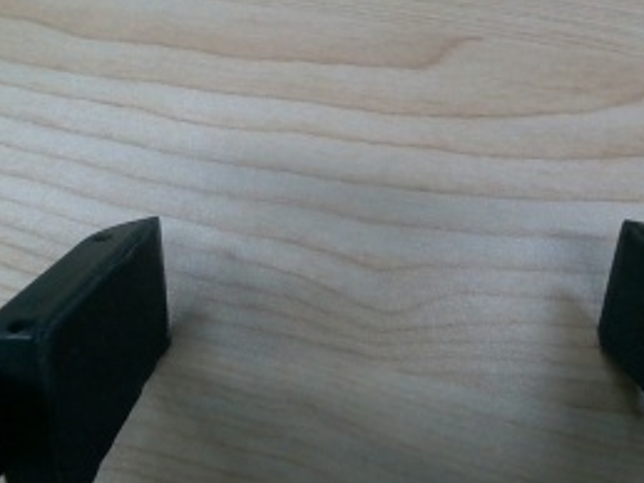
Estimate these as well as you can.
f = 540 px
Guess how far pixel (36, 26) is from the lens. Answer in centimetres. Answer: It's 13.9cm away.
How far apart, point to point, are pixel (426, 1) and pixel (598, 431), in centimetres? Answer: Around 10.9cm.
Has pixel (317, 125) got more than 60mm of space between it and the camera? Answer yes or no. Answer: yes
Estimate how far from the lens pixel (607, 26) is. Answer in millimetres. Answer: It's 135mm away.
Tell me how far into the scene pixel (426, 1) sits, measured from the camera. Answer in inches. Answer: Maybe 5.5in.
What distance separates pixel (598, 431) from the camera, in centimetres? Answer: I'd estimate 9.3cm.
